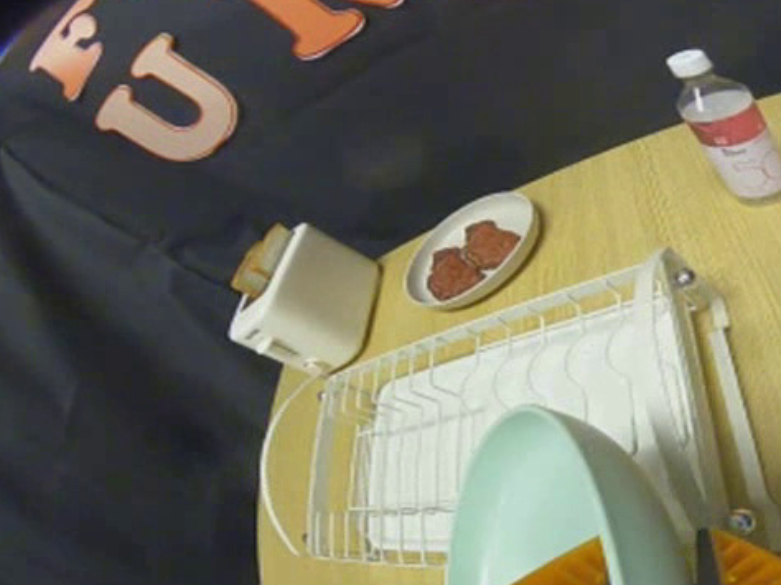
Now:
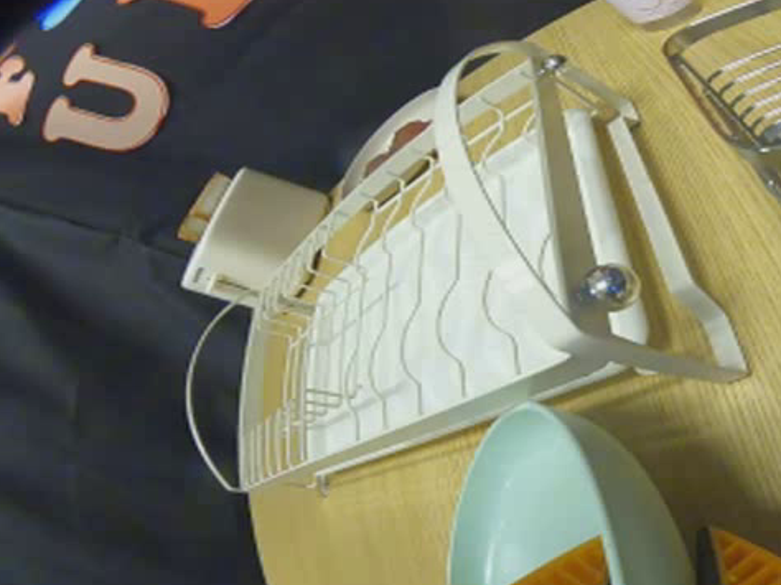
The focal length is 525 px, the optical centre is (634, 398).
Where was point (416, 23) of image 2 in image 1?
[501, 117]
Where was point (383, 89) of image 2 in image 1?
[458, 167]
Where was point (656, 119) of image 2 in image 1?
[744, 327]
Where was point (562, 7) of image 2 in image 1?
[652, 124]
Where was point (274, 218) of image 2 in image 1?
[331, 288]
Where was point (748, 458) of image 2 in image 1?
out of view
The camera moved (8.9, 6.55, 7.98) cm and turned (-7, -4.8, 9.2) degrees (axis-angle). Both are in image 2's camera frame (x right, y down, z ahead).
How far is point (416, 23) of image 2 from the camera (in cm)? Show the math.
Same point in image 1: (501, 117)
Lens distortion: too large to triangulate
Depth by eye ≈ 48.5 cm
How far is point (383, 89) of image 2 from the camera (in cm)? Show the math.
Same point in image 1: (458, 167)
Lens distortion: too large to triangulate
Depth by eye ≈ 56.2 cm
